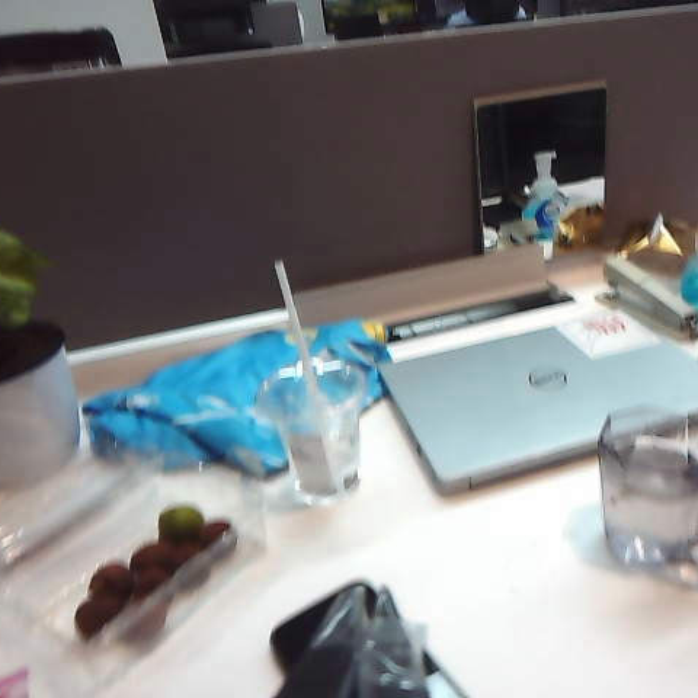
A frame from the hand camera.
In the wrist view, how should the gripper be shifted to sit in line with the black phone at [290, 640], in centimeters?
9.1cm to the left, 31.7cm down
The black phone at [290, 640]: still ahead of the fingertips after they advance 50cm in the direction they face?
no
